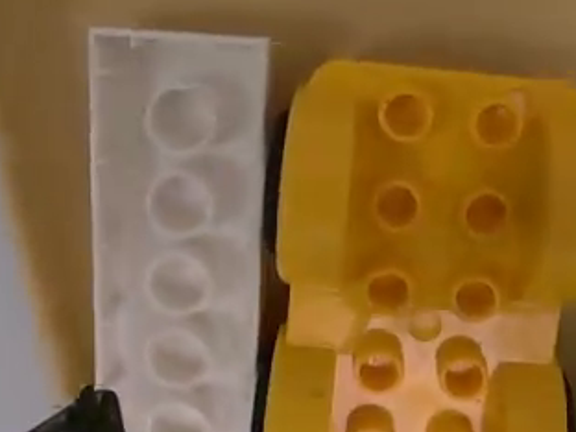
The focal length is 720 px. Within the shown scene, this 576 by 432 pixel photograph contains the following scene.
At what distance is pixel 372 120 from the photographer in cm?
12.5

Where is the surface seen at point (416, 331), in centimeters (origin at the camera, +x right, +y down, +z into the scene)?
(2.4, 2.2, 13.4)

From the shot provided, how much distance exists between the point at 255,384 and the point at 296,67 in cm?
6.4

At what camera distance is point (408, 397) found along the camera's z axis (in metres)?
0.139

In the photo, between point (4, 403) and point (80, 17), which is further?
point (4, 403)

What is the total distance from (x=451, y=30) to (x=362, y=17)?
0.018 metres

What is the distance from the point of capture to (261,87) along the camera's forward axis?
0.135 metres

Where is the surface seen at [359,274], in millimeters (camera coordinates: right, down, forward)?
(13, 10, 131)

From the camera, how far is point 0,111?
6.09 inches

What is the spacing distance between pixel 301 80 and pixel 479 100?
4.0 cm

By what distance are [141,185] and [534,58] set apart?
0.266 feet

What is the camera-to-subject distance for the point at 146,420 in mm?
156

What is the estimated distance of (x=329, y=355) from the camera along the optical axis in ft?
0.459

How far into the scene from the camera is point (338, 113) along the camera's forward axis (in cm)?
12.5

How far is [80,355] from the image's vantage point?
0.167 metres
